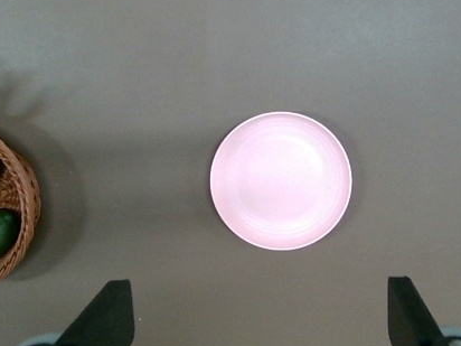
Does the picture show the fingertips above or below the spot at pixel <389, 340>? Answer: above
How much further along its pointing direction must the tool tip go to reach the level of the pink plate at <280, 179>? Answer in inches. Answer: 17.5
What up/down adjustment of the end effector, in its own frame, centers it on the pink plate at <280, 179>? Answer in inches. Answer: 2.5 down
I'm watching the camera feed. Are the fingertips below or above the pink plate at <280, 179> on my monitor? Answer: below
